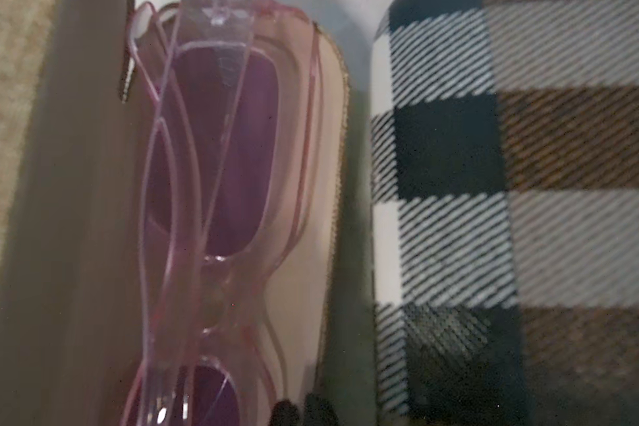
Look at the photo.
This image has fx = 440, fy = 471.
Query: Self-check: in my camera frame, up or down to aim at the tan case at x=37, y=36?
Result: up
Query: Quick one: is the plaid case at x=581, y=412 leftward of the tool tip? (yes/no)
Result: no
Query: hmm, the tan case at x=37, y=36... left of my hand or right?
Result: left
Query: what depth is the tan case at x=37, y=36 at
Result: about 3 inches
